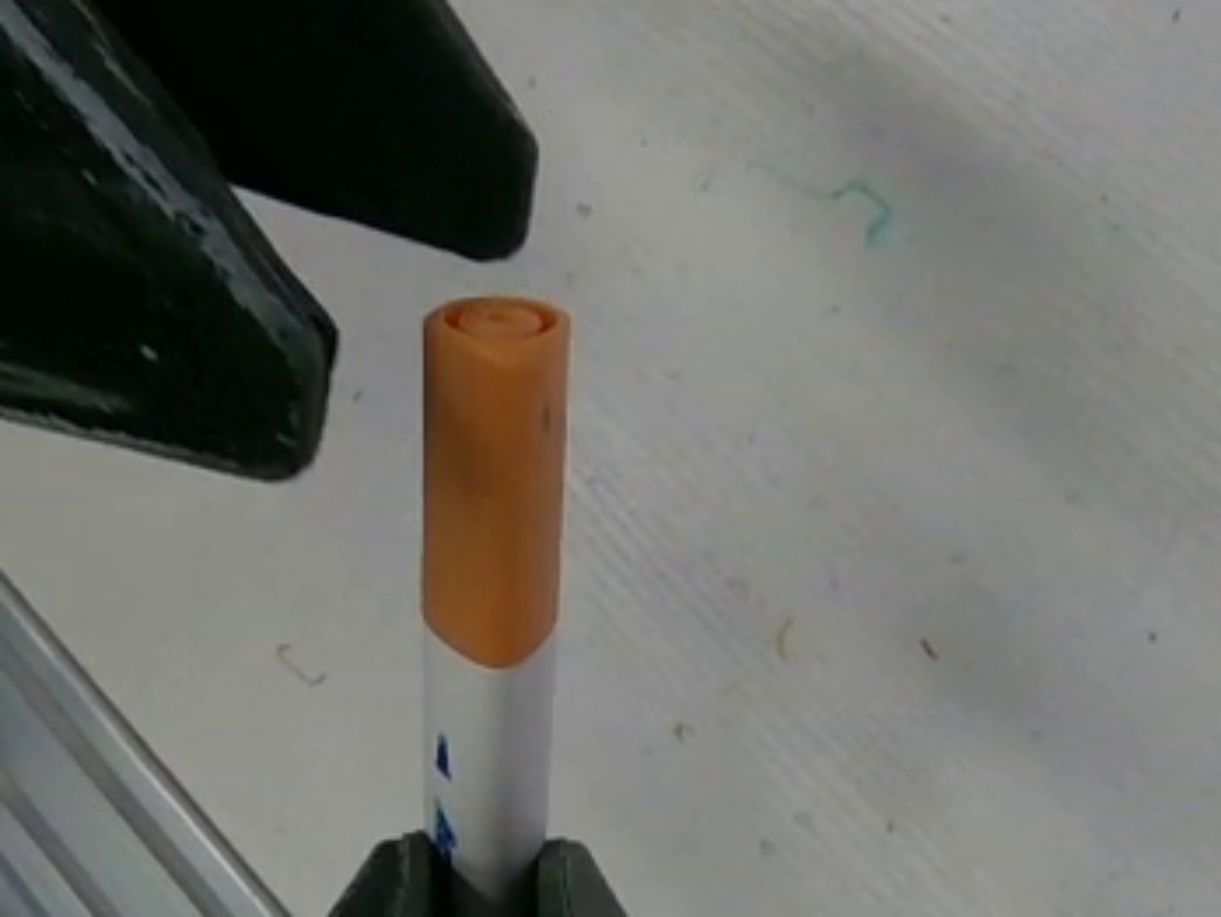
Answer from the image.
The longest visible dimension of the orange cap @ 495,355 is three centimetres.
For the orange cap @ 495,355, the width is one centimetre.
